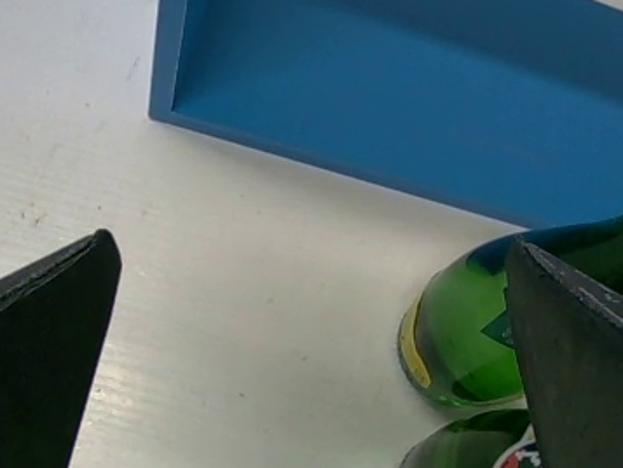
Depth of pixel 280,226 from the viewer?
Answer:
368 millimeters.
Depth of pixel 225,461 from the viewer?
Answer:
320 millimeters.
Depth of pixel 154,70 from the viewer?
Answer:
331 millimeters.
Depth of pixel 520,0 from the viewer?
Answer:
469 millimeters.
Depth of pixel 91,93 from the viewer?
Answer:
368 millimeters.
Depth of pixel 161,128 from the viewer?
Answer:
371 millimeters.
